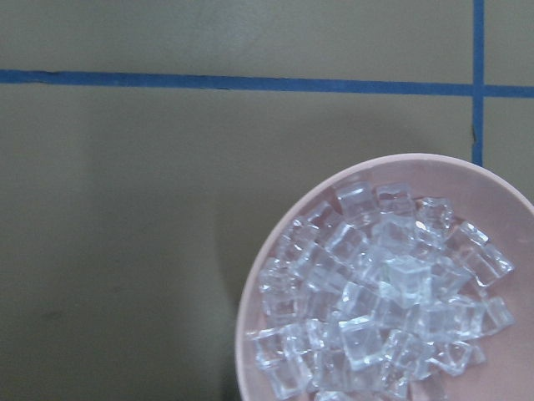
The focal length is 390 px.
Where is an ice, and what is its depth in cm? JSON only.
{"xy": [356, 200], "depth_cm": 26.0}
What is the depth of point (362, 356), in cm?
25.5
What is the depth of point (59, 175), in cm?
28.0
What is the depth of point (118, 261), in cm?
28.6
